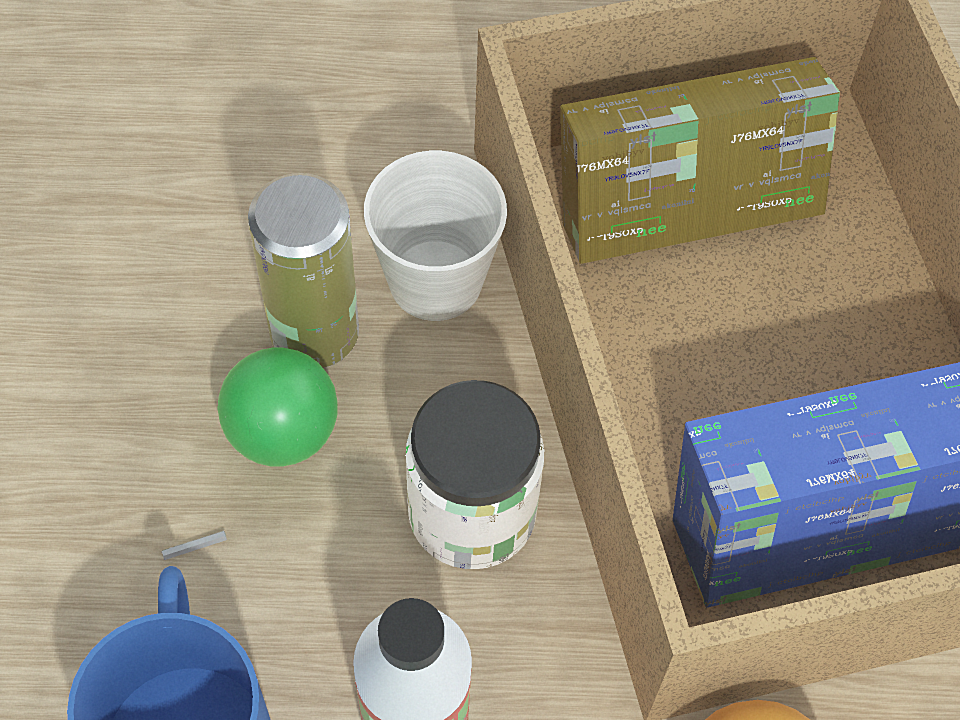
If you measured straight from the box at x=697, y=158 to the jar at x=474, y=474 with a ruler, what would you get, in centimeters?
25.1
Does the camera see the jar at x=474, y=474 from a shorter distance than the surface at x=491, y=23? True or false?
True
How much distance lies between the surface at x=209, y=666 and the bottle at x=413, y=665, point to point, in centimeters?
18.2
At what distance from the camera does the surface at x=209, y=666 appear, in centimeters?
87.4
Distance of the bottle at x=413, y=665 from the lens, in centimeters?
73.5
